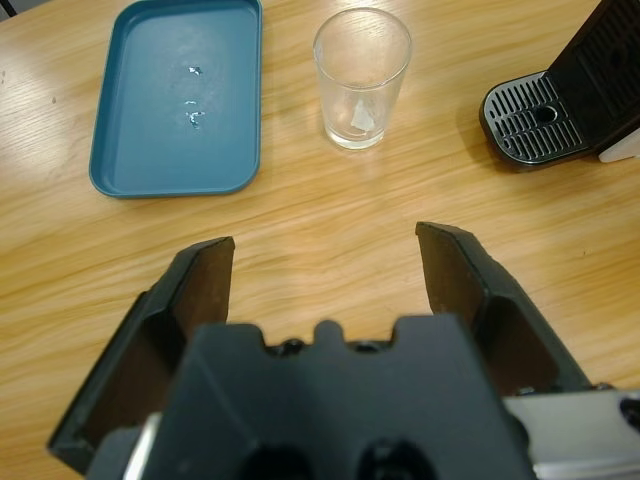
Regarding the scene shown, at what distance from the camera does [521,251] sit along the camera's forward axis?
0.264 m

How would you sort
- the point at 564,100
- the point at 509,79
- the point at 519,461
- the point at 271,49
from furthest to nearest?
the point at 271,49 → the point at 509,79 → the point at 564,100 → the point at 519,461

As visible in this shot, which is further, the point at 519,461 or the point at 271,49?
the point at 271,49

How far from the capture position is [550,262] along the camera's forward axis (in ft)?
0.856

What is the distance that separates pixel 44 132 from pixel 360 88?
344mm

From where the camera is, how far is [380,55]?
0.260 meters

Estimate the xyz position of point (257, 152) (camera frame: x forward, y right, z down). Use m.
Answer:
(0.285, -0.066, -0.102)

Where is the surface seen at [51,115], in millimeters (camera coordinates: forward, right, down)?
(316, -301, -157)

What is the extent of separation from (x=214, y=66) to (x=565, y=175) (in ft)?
1.203

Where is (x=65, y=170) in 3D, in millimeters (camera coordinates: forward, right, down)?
(303, -270, -92)

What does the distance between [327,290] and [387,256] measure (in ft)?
0.206

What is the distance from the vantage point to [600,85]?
0.223 metres

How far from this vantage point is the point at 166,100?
310 millimetres

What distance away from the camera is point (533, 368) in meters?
0.066

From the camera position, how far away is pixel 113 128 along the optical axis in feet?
1.008

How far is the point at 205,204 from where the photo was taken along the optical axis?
0.289 meters

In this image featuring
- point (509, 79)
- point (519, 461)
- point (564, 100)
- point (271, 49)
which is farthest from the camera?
point (271, 49)

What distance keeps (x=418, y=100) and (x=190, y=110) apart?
0.233 meters

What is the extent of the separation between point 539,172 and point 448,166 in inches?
3.30

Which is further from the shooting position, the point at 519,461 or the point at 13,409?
the point at 13,409

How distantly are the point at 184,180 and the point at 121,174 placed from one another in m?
0.067

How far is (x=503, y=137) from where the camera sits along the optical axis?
0.845ft

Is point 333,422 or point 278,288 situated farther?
point 278,288
